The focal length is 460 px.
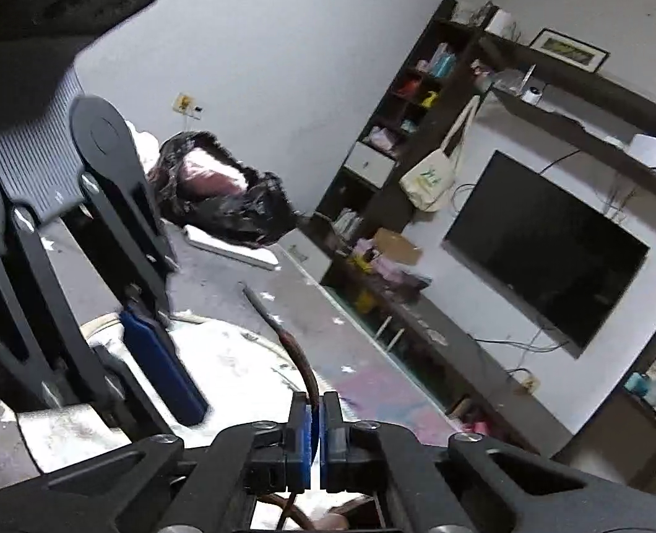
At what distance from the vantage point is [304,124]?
2.498 meters

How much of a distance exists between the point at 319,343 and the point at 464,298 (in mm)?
2099

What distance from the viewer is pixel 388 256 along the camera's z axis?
8.637 ft

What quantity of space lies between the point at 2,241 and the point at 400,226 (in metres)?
2.780

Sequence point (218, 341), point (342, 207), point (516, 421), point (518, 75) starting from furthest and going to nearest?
point (342, 207) > point (518, 75) > point (516, 421) > point (218, 341)

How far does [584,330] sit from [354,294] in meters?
1.259

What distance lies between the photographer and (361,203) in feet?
9.206

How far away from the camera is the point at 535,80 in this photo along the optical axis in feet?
7.545

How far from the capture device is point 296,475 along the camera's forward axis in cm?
9.9

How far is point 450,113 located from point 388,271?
1000 mm

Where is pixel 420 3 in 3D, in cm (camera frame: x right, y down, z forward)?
(55.8, -158.4, 242.1)

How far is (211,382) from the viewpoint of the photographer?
41.6 centimetres

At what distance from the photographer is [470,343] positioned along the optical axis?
7.744 feet

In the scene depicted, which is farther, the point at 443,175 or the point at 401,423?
the point at 443,175

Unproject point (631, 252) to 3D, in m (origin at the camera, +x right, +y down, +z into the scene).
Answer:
(1.488, -0.086, 1.917)

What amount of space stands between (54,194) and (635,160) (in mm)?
2276

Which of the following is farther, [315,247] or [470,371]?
[315,247]

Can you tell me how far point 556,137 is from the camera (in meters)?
2.283

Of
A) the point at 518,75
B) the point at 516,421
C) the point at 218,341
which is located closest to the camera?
the point at 218,341

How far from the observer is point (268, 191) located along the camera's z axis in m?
0.726

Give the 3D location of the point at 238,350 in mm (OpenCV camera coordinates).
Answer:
(-97, 90, 492)

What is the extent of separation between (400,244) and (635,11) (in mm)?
2006

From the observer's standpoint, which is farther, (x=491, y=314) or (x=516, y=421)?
(x=491, y=314)
